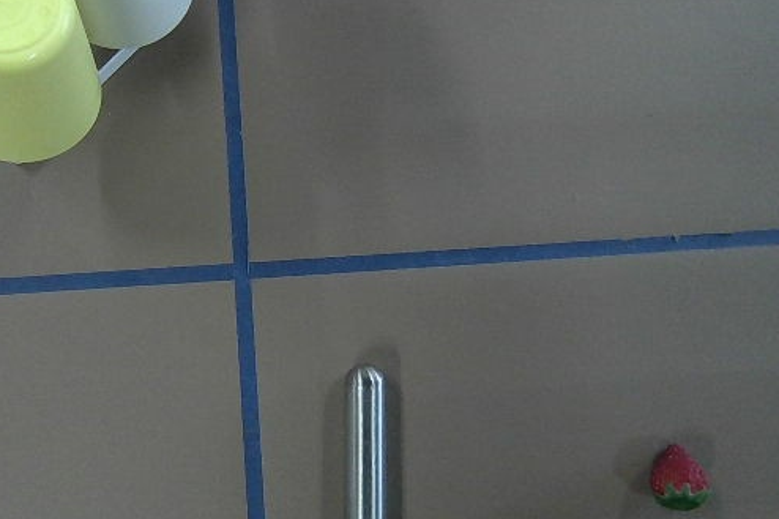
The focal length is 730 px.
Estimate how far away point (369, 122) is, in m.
0.45
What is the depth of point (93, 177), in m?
0.44
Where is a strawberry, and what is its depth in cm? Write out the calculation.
Location: (678, 475)
Edges: (658, 501), (697, 462)
Span in pixels = √((697 - 658)² + (501 - 462)²) = 55 px
Real span ≈ 3.2 cm
Distance = focal length × real span / span in pixels = 730 × 3.2 / 55 = 42.5 cm
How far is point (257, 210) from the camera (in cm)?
43.9
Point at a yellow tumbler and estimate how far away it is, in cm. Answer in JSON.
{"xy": [8, 52], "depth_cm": 28.5}
